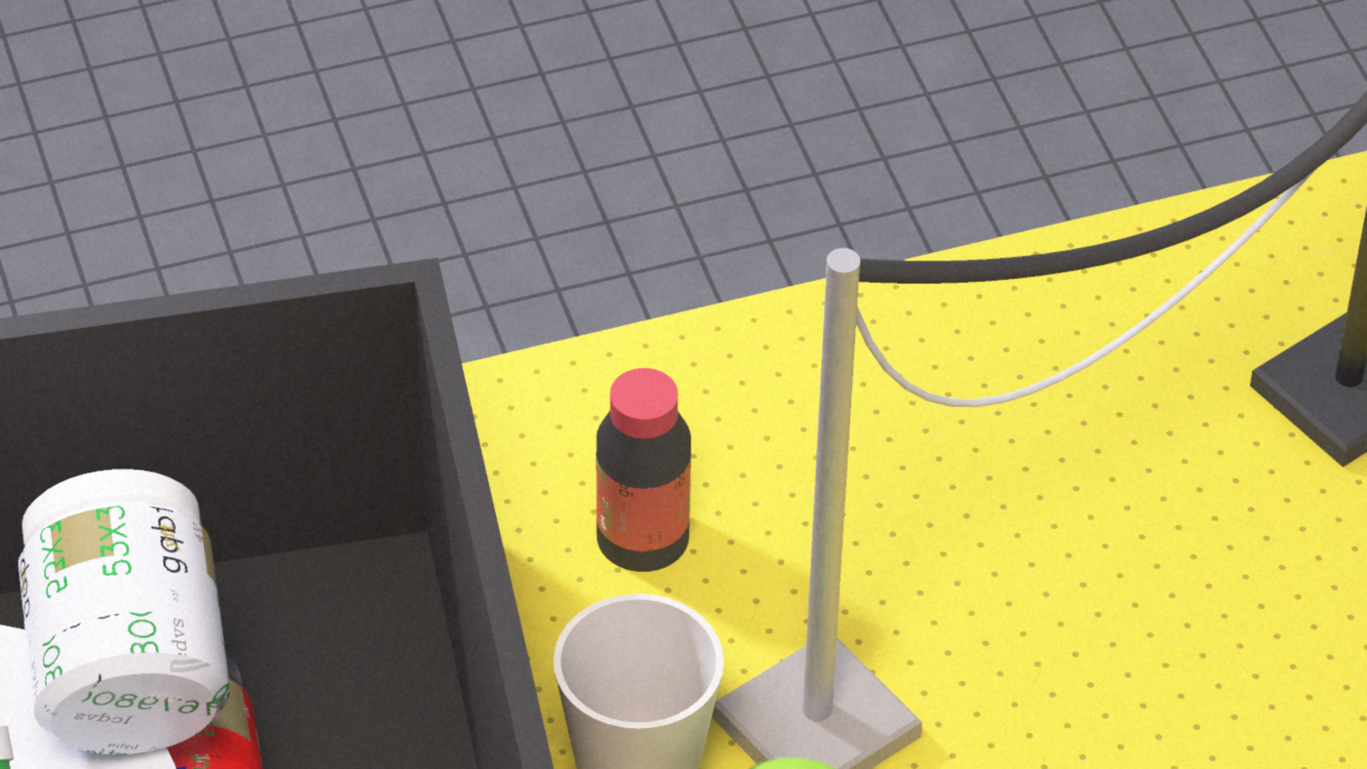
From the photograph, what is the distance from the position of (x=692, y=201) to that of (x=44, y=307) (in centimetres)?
48.0

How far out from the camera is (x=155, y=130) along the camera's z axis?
3.31 meters

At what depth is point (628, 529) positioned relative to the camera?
6.488 feet

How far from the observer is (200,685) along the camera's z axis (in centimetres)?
175.9

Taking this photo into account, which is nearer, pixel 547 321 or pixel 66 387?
pixel 66 387

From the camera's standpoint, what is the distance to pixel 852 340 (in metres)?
1.74

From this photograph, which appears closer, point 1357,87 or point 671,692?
point 671,692

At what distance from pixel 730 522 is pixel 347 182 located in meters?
1.31

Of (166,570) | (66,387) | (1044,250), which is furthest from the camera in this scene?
(1044,250)

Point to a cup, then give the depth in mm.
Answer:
(638, 682), 1914 mm

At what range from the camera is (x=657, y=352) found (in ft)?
6.84

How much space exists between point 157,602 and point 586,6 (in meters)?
1.70

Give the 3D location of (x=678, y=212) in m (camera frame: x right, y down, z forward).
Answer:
(-0.004, -0.127, 3.263)

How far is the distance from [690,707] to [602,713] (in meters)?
0.08

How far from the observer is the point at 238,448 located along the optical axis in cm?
194.1

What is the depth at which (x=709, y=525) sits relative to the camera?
201.7cm

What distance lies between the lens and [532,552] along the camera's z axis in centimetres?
200.5

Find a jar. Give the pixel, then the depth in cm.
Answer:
(121, 613), 175.0 cm

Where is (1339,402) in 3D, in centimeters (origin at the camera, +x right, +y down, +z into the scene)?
(30.3, 0.8, 205.1)
